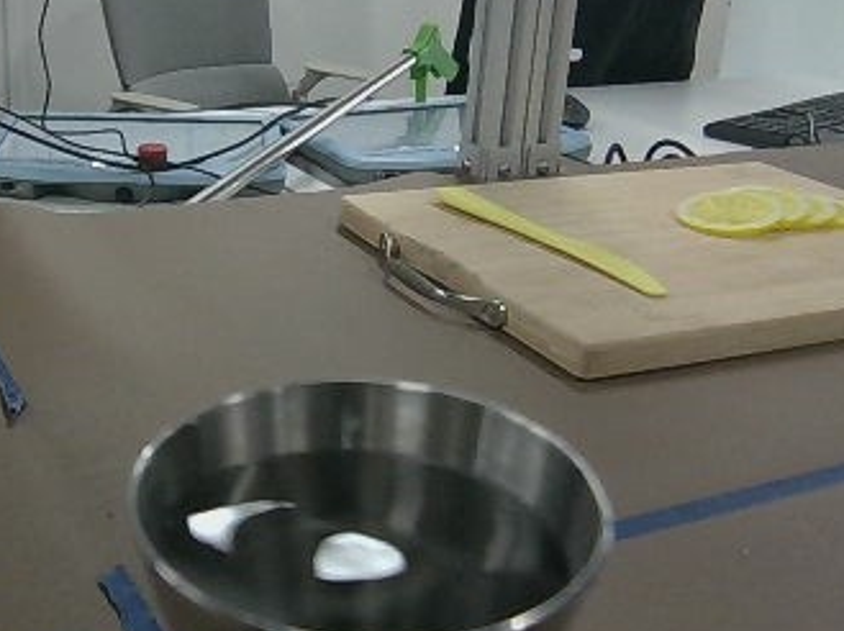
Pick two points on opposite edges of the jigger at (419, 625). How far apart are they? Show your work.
Actual size ≈ 3.8 cm
Endpoints: (165, 625), (565, 625)
Size in the image = 565 − 165 = 400 px
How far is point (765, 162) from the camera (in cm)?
90.0
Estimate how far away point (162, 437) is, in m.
0.126
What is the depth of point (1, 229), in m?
0.685
